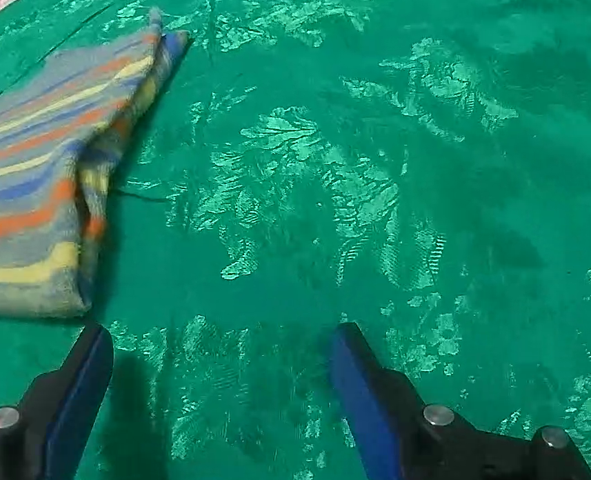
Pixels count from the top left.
Assess if point column 92, row 152 is at a larger distance from the camera than point column 275, row 278.
yes
Measure the straight-line distance from point column 126, row 179 to point column 499, row 398.
around 188 mm
what depth is point column 427, row 350 at
around 125 mm
depth of point column 126, row 179
around 200 mm
Give the depth of point column 499, row 398 relative to the camera.
around 107 mm
